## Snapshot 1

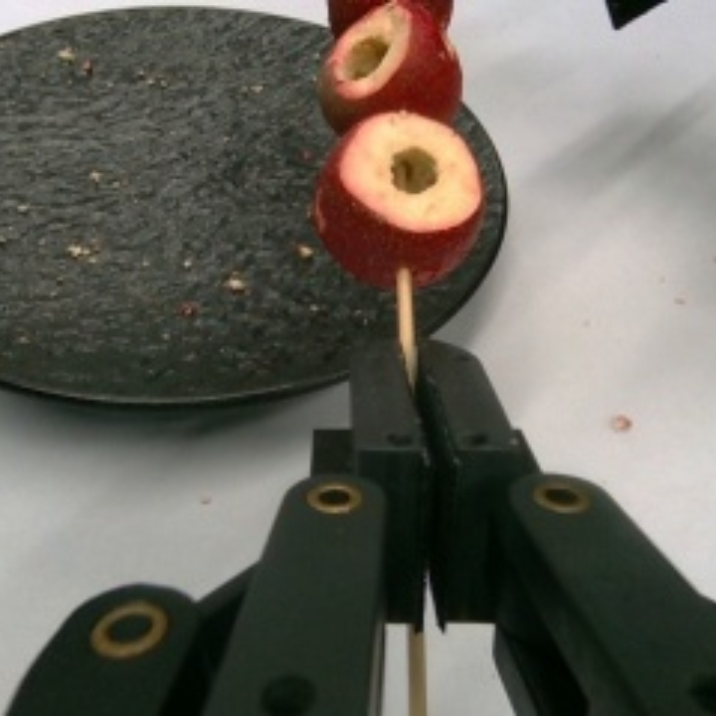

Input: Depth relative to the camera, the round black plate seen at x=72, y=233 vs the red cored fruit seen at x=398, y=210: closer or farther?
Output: farther
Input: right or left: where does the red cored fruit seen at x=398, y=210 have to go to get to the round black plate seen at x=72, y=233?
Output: left
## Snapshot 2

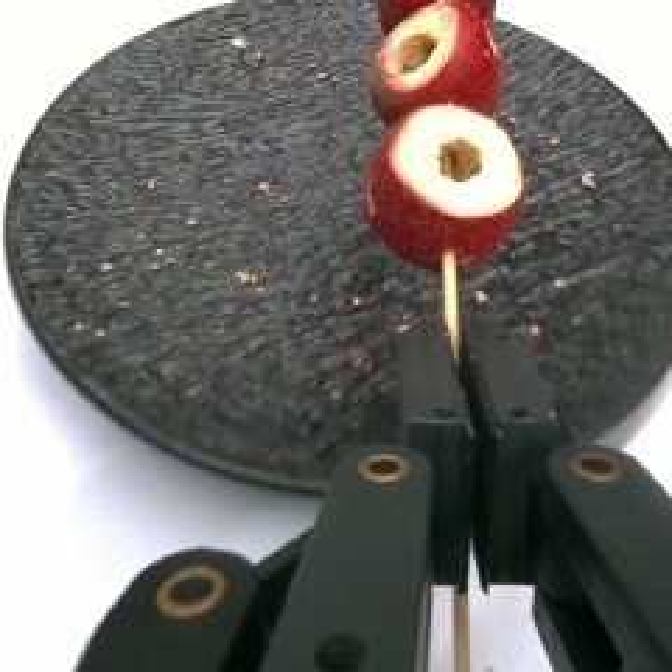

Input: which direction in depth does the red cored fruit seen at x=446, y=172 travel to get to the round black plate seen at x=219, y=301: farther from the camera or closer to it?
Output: farther
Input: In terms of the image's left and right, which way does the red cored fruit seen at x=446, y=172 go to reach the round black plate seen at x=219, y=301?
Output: left
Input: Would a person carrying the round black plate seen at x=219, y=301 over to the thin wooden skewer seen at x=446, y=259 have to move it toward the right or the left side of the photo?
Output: right
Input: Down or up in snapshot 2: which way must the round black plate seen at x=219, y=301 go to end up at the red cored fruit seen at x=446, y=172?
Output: up
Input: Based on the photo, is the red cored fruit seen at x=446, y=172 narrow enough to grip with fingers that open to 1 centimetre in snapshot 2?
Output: No
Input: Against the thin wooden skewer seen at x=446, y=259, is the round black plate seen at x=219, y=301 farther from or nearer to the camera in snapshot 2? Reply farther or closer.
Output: farther
